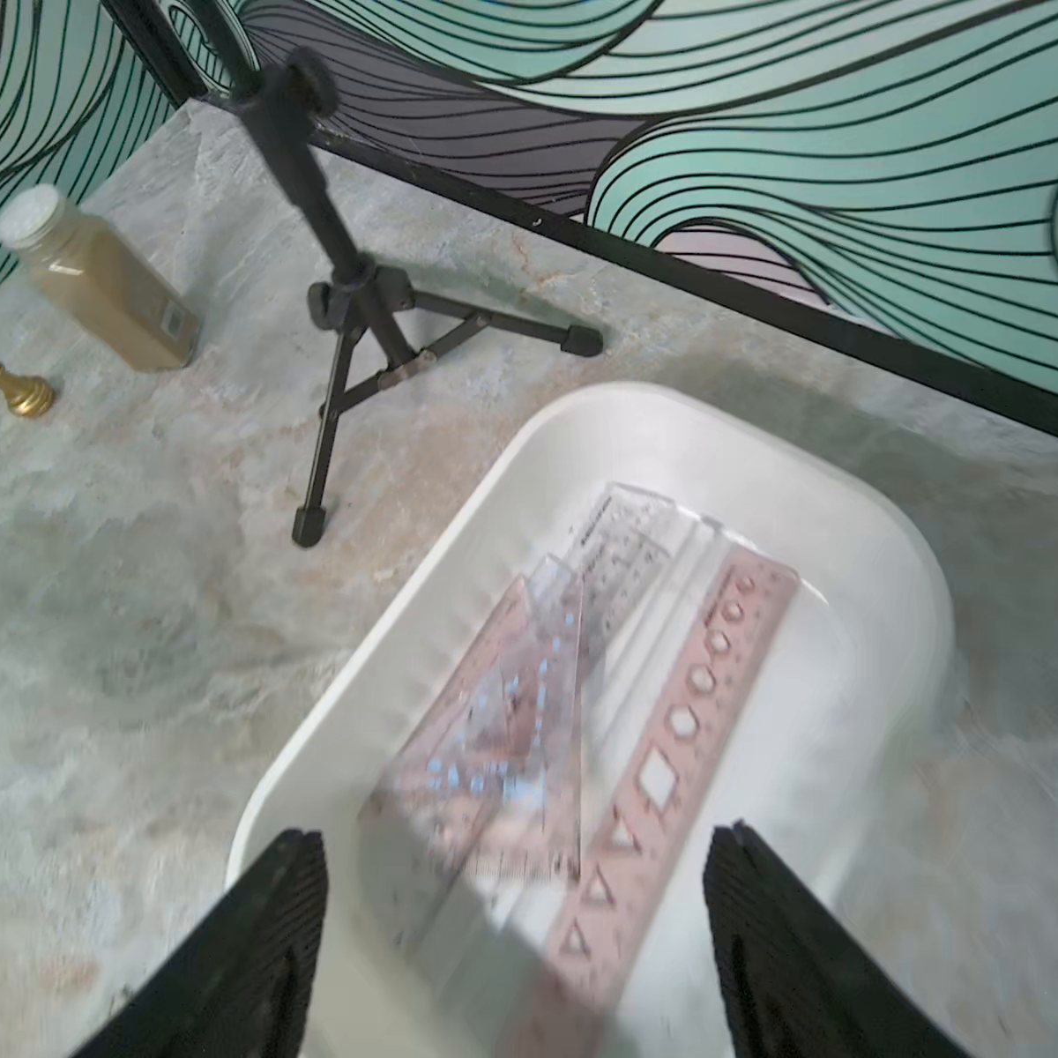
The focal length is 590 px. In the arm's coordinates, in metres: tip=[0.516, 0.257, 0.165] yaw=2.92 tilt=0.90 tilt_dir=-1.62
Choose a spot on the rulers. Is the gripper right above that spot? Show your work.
Rulers: at (680, 732)
Spot straight below the gripper: (593, 827)
Offset right in the picture: about 0.038 m
Offset up in the picture: about 0.034 m
Picture right, in the arm's axes = (cos(yaw), sin(yaw)) = (cos(2.92), sin(2.92)) = (-0.976, 0.220)
Picture up, in the arm's axes = (-sin(yaw), cos(yaw)) = (-0.220, -0.976)
Move = offset right * picture right + offset up * picture up = 0.038 * (-0.976, 0.220) + 0.034 * (-0.220, -0.976) = (-0.045, -0.025) m
Target = tip + move = (0.516, 0.257) + (-0.045, -0.025) = (0.471, 0.232) m
Length of the move = sqrt((-0.045)^2 + (-0.025)^2) = 0.051 m
Lined up (within 0.02 m)? 0.051 >= 0.02, so no
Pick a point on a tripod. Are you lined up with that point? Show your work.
Tripod: at (349, 302)
Spot straight below the gripper: (593, 827)
Offset right in the picture: about -0.101 m
Offset up in the picture: about 0.217 m
Picture right, in the arm's axes = (cos(yaw), sin(yaw)) = (cos(2.92), sin(2.92)) = (-0.976, 0.220)
Picture up, in the arm's axes = (-sin(yaw), cos(yaw)) = (-0.220, -0.976)
Move = offset right * picture right + offset up * picture up = -0.101 * (-0.976, 0.220) + 0.217 * (-0.220, -0.976) = (0.051, -0.234) m
Target = tip + move = (0.516, 0.257) + (0.051, -0.234) = (0.567, 0.023) m
Length of the move = sqrt(0.051^2 + (-0.234)^2) = 0.239 m
Lined up (within 0.02 m)? 0.239 >= 0.02, so no
